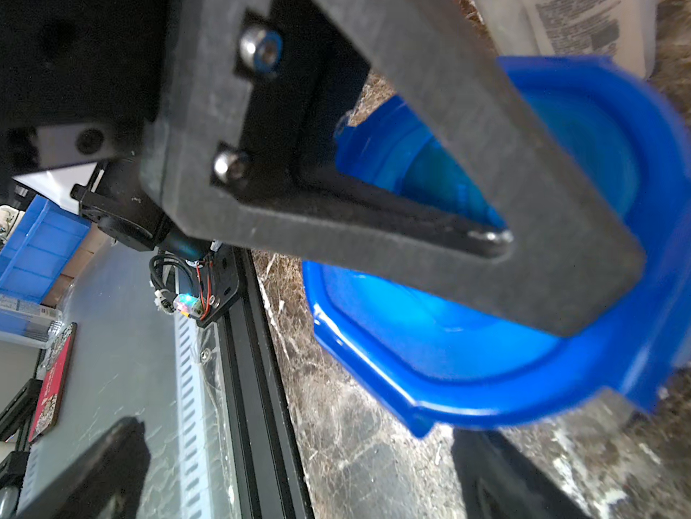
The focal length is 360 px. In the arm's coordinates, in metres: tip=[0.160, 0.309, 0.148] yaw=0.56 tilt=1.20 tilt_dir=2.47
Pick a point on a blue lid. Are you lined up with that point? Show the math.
Blue lid: at (458, 367)
Going straight down, the gripper lands at: (482, 468)
Gap right in the picture: about 0.043 m (as if seen from straight overhead; perspective puts the point's pixel left of the landing spot)
Gap up in the picture: about 0.008 m
Picture right, in the arm's axes = (cos(yaw), sin(yaw)) = (cos(0.56), sin(0.56)) = (0.847, 0.531)
Picture up, in the arm's axes = (-sin(yaw), cos(yaw)) = (-0.531, 0.847)
Move = gap right * picture right + gap up * picture up = 0.043 * (0.847, 0.531) + 0.008 * (-0.531, 0.847) = (0.032, 0.030) m
New position = tip + move = (0.160, 0.309) + (0.032, 0.030) = (0.192, 0.339) m
Distance to move = sqrt(0.032^2 + 0.030^2) = 0.044 m
Lined up (within 0.02 m)? 0.044 >= 0.02, so no
